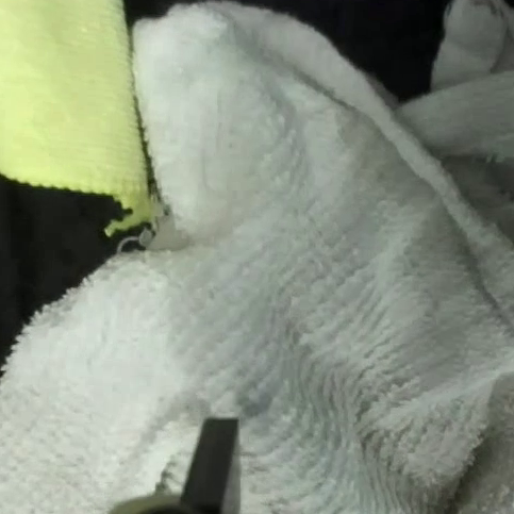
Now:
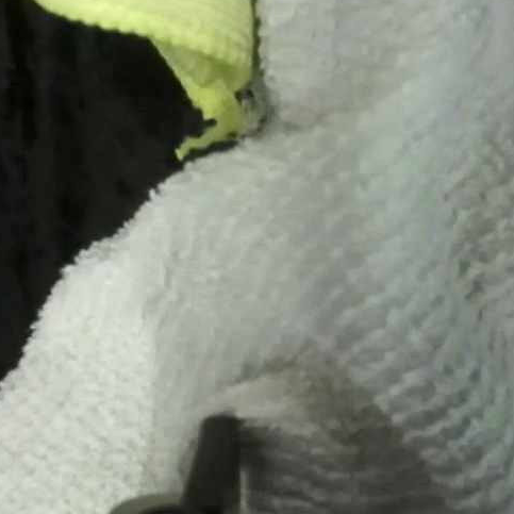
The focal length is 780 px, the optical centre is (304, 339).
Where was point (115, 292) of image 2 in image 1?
[66, 347]
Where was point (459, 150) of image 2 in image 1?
[286, 257]
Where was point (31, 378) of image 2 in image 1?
[5, 409]
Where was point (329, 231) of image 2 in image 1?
[196, 317]
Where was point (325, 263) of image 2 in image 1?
[195, 339]
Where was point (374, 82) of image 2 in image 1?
[226, 210]
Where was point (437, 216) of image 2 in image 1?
[272, 304]
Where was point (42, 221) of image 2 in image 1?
[4, 282]
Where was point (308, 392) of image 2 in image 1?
[189, 426]
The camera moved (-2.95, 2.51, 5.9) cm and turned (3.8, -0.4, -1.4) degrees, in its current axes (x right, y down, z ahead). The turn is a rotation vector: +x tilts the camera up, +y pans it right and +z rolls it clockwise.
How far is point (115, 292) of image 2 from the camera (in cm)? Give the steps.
Same point in image 1: (66, 347)
Lens distortion: small
With the camera's turn undone = (66, 347) rotated by (-3.8, 0.4, 1.4) degrees = (71, 393)
Parallax in y = 393 - 292 = 101 px
Pixels from centre = 393 - 339 = 54 px
Depth = (focal length * move down - pixels from centre * move ahead) / parallax = (780 * 2.51 - 54 * 5.9) / 101 = (1957.8 - 318.6) / 101 = 1639.2 / 101 = 16.2 cm
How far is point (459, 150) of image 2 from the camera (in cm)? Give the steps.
Same point in image 1: (286, 257)
Lens distortion: small
With the camera's turn undone = (286, 257) rotated by (-3.8, 0.4, 1.4) degrees = (293, 309)
Parallax in x = 293 - 459 = -166 px
Pixels from centre = 293 - 304 = -11 px
Depth = (focal length * move right - pixels from centre * move ahead) / parallax = (780 * (-2.95) - (-11) * 5.9) / (-166) = (-2301 - (-64.9)) / (-166) = -2236.1 / (-166) = 13.5 cm
